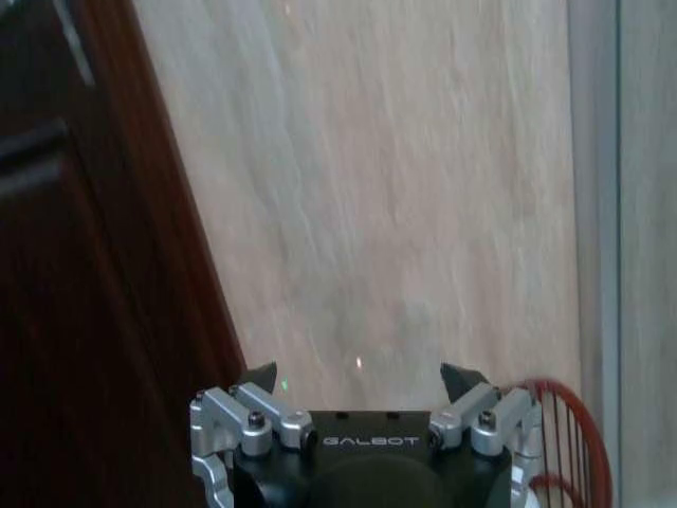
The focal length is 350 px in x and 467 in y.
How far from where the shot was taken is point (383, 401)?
1.608 ft

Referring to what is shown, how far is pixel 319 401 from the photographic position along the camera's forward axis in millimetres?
479

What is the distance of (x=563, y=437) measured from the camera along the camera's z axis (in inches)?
20.86

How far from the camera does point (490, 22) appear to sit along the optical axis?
15.07 inches
